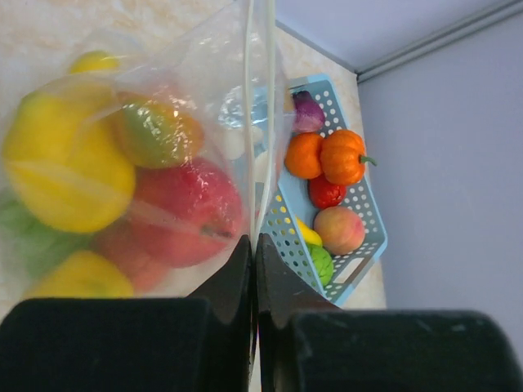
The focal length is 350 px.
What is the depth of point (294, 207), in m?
0.557
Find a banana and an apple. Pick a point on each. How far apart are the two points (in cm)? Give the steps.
Banana: at (316, 242), depth: about 52.3 cm
Apple: at (338, 226), depth: about 54.4 cm
Offset in the image plane: about 4.4 cm
Depth offset = 54.4 - 52.3 = 2.1 cm
Total distance = sqrt(offset in the image plane^2 + depth offset^2) = sqrt(4.4^2 + 2.1^2) = 4.9 cm
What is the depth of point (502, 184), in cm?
64.2
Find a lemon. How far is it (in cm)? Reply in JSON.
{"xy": [45, 171], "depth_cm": 20.5}
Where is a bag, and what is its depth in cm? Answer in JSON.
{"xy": [160, 146], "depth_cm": 21.0}
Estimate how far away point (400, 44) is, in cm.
75.5
